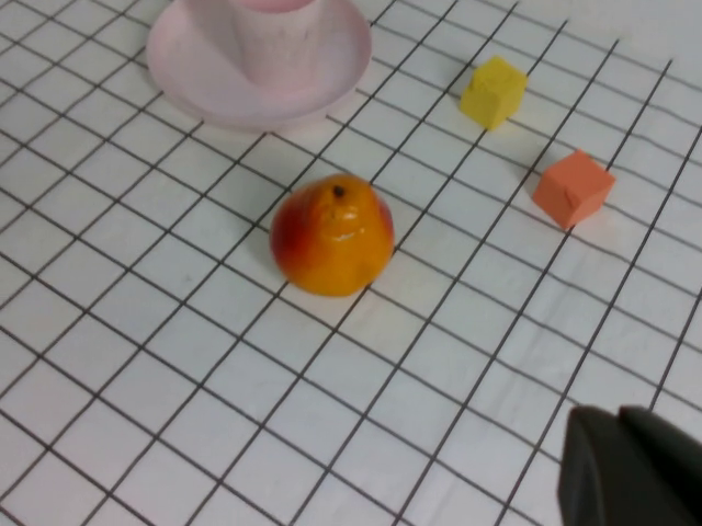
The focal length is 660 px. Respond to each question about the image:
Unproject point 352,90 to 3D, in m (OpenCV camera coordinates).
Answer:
(0.009, -0.148, 0.545)

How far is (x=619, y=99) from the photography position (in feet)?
1.86

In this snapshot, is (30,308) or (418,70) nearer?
(30,308)

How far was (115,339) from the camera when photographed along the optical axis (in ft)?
1.45

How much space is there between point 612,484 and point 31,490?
0.39 m

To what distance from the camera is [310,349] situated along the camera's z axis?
0.44 meters

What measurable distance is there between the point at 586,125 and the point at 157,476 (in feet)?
1.40

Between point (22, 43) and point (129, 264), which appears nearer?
point (129, 264)

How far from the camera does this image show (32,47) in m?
0.58

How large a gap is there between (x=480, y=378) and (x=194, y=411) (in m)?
0.18

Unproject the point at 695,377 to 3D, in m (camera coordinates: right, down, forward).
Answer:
(0.234, 0.071, 0.442)

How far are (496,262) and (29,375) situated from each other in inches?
12.73

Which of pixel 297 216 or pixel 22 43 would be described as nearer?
pixel 297 216

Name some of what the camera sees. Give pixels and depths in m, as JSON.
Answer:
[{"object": "cup", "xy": [271, 32], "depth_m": 0.500}]

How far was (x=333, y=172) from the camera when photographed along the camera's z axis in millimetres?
515

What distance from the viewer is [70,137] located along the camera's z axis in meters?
0.53

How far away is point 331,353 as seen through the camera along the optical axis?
436 mm

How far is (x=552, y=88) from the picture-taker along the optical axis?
0.57 m
